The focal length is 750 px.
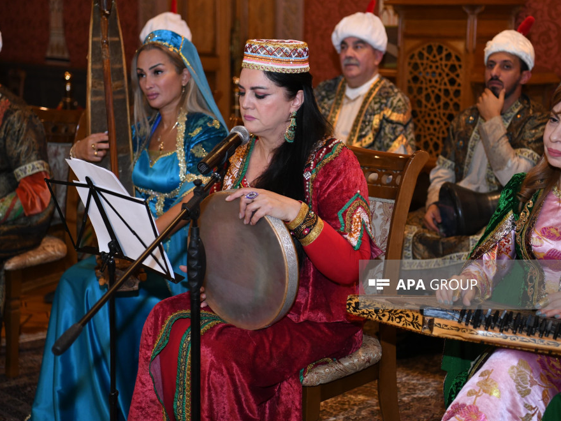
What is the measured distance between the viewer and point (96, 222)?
2.41m

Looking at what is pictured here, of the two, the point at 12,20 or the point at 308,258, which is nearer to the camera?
the point at 308,258

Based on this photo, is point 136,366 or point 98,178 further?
point 136,366

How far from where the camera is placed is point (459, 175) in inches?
158

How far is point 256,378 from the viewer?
2.20 metres

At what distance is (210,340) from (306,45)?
99 cm

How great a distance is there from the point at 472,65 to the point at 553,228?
250 centimetres

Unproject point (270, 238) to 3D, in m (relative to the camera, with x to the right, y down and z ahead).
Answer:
(-0.03, 0.08, 2.10)

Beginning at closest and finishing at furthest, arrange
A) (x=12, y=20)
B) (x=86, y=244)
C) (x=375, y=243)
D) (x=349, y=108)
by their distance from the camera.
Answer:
(x=375, y=243) → (x=86, y=244) → (x=349, y=108) → (x=12, y=20)

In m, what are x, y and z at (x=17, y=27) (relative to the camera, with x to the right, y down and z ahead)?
(-3.46, -2.40, 9.78)

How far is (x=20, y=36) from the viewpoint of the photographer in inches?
384

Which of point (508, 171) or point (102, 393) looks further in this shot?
point (508, 171)

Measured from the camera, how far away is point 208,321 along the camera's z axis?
2.36 metres

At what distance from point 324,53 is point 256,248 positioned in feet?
15.1

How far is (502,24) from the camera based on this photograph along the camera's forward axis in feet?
15.4

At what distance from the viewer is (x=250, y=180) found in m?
2.53

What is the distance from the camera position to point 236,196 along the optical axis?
85.4 inches

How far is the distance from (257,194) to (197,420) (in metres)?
0.63

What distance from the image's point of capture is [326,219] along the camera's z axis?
2.37 metres

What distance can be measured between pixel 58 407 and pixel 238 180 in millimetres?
1156

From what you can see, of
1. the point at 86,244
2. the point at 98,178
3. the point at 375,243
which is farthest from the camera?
the point at 86,244

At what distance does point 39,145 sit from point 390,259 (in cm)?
183

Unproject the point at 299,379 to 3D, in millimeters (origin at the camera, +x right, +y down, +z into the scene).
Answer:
(60, 520, 2301)
